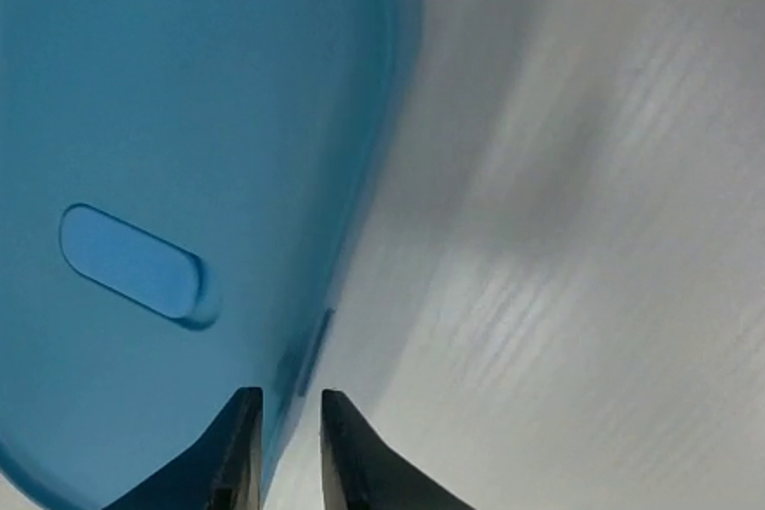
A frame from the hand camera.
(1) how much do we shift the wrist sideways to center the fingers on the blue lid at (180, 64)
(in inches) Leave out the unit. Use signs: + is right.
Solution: -0.9
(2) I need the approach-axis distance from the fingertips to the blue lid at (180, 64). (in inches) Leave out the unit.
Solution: 1.9
